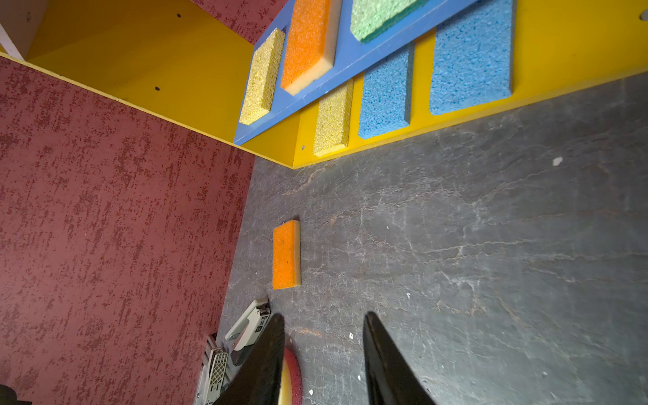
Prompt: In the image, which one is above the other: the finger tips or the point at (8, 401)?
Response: The finger tips appear above the point at (8, 401) in the image.

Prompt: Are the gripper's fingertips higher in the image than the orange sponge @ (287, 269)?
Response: No.

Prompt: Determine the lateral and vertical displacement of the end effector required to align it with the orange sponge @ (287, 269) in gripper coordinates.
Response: Shift 6.3 cm to the left and 21.1 cm down.

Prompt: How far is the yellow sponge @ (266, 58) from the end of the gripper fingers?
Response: About 34.9 cm straight-line.

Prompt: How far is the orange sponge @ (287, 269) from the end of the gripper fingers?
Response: About 34.2 cm straight-line.

